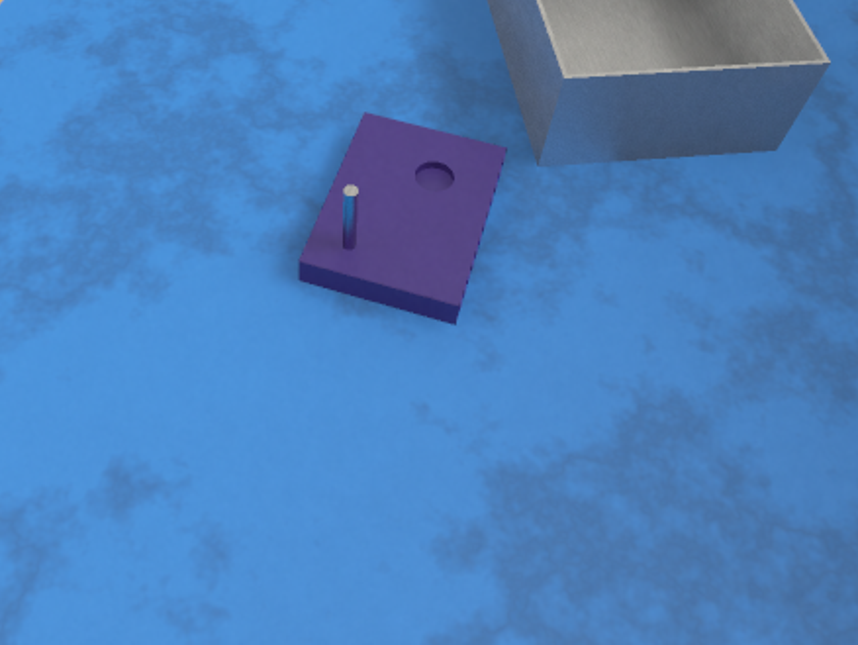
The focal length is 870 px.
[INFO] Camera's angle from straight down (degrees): 32
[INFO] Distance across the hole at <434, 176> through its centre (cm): 2
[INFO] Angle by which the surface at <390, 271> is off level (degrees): 0
